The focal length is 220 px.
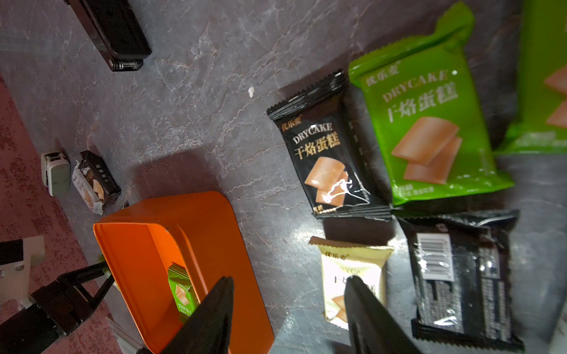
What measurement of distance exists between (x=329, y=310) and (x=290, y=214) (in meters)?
0.075

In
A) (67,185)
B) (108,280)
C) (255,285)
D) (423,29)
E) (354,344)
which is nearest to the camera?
(354,344)

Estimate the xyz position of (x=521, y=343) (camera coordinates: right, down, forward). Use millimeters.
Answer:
(129, 84, 119)

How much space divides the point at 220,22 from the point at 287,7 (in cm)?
5.7

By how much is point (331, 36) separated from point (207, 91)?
11.3 centimetres

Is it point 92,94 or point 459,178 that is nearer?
point 459,178

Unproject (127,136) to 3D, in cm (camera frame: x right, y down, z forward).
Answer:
(-20.1, -5.0, 27.9)

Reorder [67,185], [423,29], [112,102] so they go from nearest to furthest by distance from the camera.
1. [423,29]
2. [112,102]
3. [67,185]

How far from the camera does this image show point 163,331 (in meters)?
0.316

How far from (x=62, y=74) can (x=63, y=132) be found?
0.116m

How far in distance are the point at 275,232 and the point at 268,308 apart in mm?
95

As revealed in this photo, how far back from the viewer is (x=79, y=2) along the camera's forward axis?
19.6 centimetres

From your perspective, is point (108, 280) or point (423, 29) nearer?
point (423, 29)

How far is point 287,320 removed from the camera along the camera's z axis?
229 mm

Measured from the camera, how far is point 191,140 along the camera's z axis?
0.710 feet

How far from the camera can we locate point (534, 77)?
7.9 cm

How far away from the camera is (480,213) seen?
0.107 metres

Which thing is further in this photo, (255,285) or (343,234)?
(255,285)

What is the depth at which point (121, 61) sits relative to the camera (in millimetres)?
199

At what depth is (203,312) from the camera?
0.074m

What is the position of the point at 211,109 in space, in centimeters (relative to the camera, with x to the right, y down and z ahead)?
(-6.4, -5.6, 19.0)

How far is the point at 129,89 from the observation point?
24.5 cm

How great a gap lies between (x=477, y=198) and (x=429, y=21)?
8.7 cm
